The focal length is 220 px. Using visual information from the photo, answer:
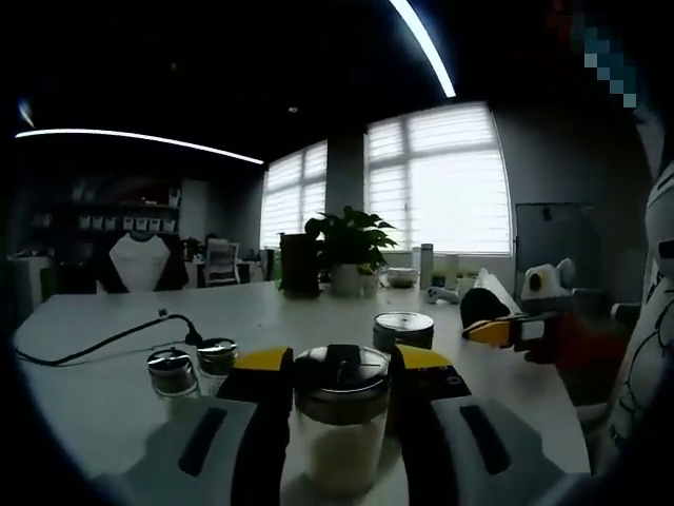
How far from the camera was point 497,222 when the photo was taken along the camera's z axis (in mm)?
1847

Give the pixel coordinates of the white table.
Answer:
(96, 327)

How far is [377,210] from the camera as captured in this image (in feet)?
8.941

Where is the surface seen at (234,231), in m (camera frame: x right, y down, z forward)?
(-2.611, -0.437, 4.849)

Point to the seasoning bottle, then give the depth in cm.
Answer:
(341, 416), 8.4 cm

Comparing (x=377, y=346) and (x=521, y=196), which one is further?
(x=521, y=196)

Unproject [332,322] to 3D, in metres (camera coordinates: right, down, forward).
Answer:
(-0.028, 0.190, 0.558)

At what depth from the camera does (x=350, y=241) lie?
35.11 inches

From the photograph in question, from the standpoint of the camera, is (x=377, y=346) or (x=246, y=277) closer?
(x=377, y=346)

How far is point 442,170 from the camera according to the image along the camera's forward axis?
219.8 centimetres

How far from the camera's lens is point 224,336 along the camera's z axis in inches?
15.40

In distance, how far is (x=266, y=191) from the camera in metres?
4.234

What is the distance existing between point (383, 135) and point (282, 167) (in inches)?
85.11

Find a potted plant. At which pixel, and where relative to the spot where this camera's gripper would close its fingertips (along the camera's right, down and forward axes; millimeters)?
(353, 251), offset (45, -43, 770)

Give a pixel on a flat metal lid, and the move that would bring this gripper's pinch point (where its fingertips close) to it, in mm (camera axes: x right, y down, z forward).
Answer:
(402,330), offset (51, 14, 40)

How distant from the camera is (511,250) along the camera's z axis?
5.714 feet

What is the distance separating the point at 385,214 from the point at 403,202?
0.892 feet

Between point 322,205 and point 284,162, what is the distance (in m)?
1.417

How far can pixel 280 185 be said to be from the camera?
396.8cm

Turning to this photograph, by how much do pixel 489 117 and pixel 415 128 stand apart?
968 millimetres

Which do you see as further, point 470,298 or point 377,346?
point 470,298
